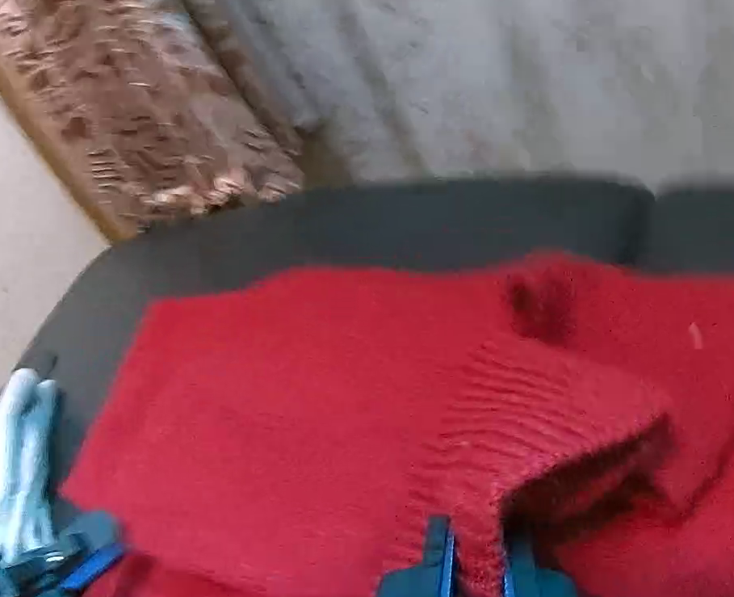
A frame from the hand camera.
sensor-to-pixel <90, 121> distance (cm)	52.5
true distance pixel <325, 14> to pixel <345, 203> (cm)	22.8
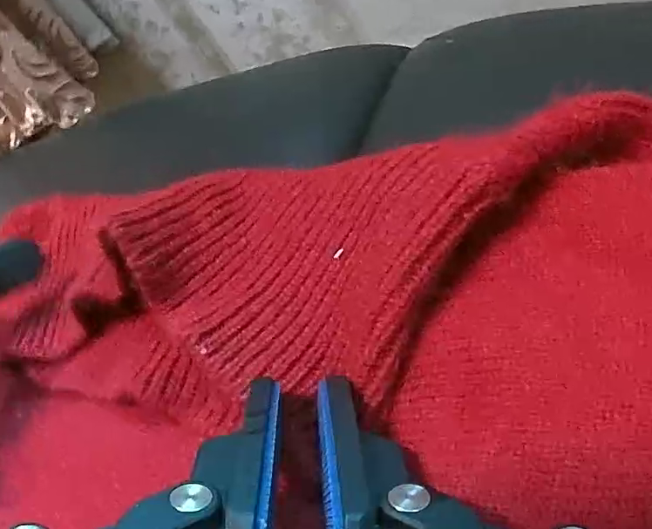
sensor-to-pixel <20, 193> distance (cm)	42.2
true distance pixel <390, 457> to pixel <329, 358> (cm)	4.1
